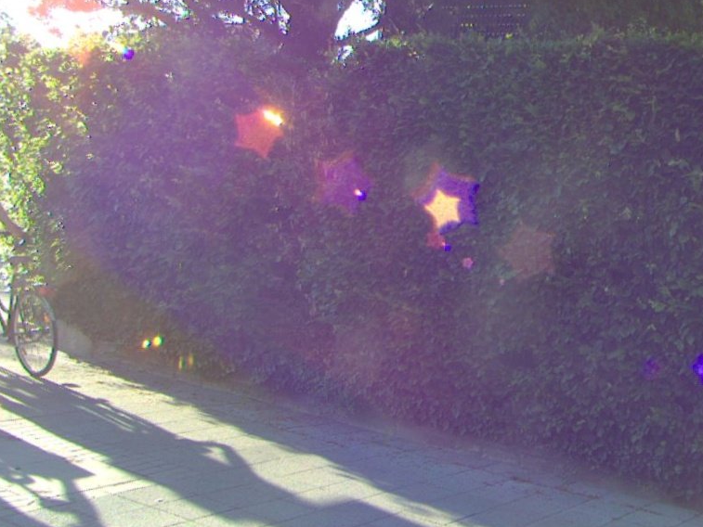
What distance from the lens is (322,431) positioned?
22.8 ft

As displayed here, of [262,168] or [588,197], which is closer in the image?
[588,197]

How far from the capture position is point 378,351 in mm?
6981

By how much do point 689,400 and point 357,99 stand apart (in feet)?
10.7

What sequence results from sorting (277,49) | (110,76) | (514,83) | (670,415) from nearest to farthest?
(670,415) → (514,83) → (277,49) → (110,76)

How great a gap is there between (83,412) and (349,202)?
239cm

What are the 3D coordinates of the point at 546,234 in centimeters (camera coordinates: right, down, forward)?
(128, -19, 596)

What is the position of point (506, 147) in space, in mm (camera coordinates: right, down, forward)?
(1035, -746, 6085)

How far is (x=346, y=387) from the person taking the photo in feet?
23.7

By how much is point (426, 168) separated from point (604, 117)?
1377mm

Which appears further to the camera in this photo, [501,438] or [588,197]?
[501,438]

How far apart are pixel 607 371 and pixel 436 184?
1.79m

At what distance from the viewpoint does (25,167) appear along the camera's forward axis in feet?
30.7

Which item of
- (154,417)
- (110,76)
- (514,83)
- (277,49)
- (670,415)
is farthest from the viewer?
(110,76)

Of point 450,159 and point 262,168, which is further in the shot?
point 262,168

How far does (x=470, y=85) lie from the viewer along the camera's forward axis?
20.7 feet

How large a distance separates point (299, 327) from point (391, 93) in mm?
2190

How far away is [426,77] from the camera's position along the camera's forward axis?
6.58m

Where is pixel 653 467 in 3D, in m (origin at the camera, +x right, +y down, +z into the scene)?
(1.90, 1.24, 5.54)

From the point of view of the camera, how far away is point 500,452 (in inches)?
250

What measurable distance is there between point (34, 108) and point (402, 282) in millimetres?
4852

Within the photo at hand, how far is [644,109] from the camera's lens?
5.55m

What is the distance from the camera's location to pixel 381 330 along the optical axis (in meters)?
6.85
